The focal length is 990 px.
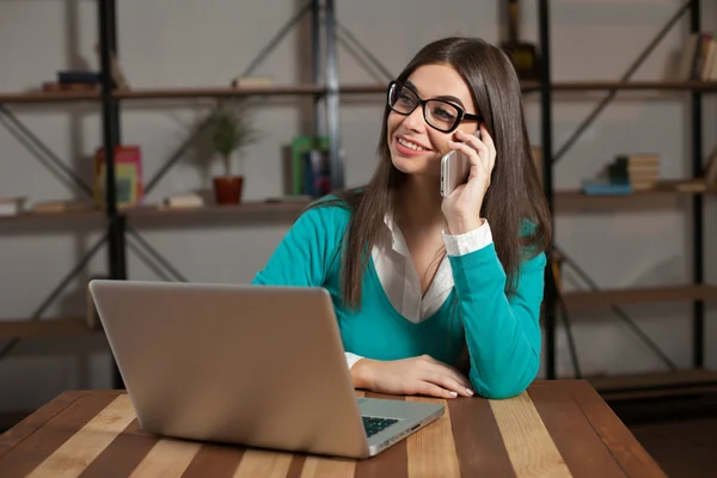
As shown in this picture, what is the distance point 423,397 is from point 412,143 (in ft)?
1.63

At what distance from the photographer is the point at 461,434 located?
1371 millimetres

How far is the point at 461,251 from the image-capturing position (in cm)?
166

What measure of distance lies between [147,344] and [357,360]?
0.52 meters

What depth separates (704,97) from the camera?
4473 millimetres

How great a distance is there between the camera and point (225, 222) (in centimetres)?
423

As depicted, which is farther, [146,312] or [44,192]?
[44,192]

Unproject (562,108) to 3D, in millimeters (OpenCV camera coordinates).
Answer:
(907, -582, 4398)

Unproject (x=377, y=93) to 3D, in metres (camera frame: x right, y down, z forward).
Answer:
(0.08, -0.62, 4.25)

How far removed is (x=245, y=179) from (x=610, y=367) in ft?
6.09

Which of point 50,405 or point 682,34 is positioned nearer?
point 50,405

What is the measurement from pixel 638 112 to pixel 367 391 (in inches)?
125

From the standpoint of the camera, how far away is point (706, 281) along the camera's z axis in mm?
4582

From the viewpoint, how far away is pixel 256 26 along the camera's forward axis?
4168mm

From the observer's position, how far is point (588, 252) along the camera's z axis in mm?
4457

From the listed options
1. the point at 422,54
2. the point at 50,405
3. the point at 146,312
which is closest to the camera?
the point at 146,312

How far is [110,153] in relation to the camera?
381 cm

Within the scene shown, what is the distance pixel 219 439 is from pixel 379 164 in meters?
0.81

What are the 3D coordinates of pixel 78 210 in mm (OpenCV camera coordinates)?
(-1097, -110, 3867)

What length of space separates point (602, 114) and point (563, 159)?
0.89 ft

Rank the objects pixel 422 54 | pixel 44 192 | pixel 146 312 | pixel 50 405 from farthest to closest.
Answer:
pixel 44 192 > pixel 422 54 > pixel 50 405 > pixel 146 312

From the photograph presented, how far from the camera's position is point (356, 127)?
4.27 m

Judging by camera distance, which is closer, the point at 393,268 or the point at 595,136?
the point at 393,268
